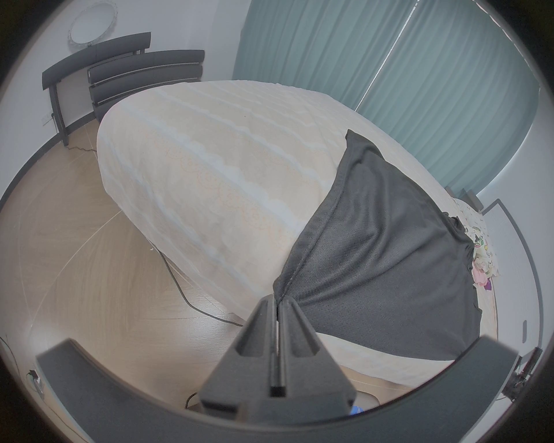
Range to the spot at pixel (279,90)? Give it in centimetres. Its depth is about 45.9 centimetres.
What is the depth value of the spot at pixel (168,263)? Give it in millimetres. It's about 436 millimetres away.
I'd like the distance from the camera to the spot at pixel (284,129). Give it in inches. Roughly 8.9 inches from the viewpoint.
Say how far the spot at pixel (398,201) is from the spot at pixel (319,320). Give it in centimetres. About 21.0 centimetres apart.
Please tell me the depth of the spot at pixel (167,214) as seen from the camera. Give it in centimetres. Estimated at 14.1 centimetres.
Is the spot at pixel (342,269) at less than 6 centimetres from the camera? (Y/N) N.
